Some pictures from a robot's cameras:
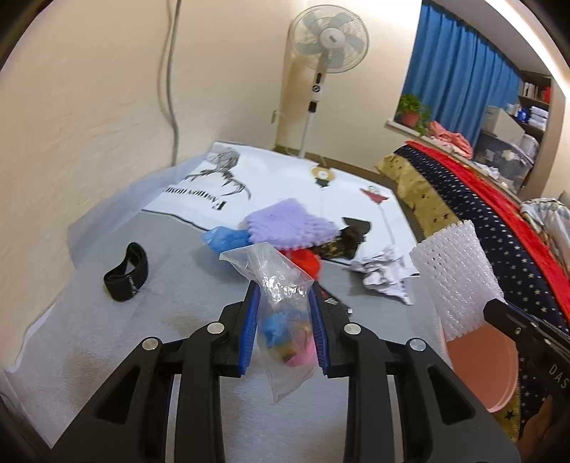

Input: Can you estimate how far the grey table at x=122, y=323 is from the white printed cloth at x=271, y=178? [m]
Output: The distance is about 0.388 m.
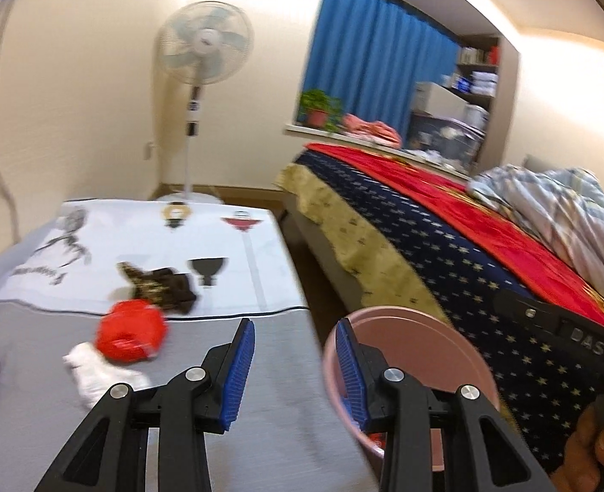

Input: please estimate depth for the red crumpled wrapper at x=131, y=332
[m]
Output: 0.201 m from the camera.
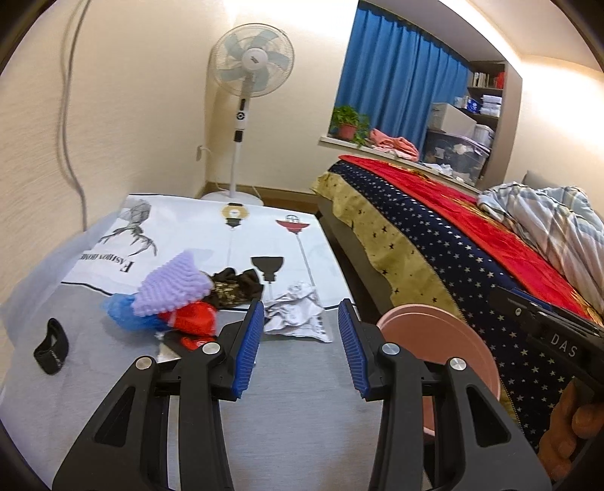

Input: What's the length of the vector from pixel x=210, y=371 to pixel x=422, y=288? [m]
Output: My estimate is 0.503 m.
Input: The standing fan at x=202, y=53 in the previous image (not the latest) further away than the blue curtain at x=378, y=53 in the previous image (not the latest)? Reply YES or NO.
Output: NO
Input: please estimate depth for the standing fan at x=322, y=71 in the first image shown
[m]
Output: Looks like 1.003 m.
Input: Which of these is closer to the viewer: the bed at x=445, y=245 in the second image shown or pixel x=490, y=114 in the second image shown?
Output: The bed at x=445, y=245 in the second image shown is nearer the lens.
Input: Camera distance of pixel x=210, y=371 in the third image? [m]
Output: 0.069 m, roughly.
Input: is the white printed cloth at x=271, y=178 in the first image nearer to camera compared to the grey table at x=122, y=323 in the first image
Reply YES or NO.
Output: NO
